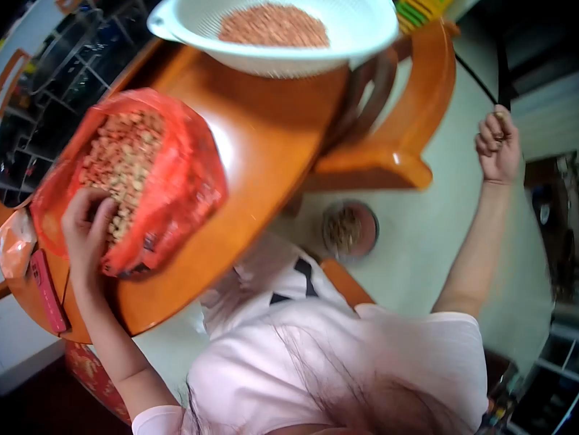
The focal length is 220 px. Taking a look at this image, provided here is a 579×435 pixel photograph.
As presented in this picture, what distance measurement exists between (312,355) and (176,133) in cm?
26.8

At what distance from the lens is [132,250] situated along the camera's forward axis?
211 millimetres

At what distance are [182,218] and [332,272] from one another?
0.472 meters

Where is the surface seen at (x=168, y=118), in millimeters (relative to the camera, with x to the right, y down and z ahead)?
(-124, -102, 186)

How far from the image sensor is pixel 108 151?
22.6cm

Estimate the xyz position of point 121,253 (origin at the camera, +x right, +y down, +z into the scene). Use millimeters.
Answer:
(-202, 42, 208)

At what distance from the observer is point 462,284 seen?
0.259m

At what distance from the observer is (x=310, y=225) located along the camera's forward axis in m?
1.247

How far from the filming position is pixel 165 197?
205 mm

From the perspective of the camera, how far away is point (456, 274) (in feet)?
0.915

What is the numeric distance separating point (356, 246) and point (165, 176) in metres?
0.815

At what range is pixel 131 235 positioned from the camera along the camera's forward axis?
0.206 meters

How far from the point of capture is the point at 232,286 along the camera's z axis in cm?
54.0

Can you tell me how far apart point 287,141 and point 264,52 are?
118 mm

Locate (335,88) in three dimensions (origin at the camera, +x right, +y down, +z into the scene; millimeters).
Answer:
(65, -183, 273)

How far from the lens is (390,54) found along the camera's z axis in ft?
1.132
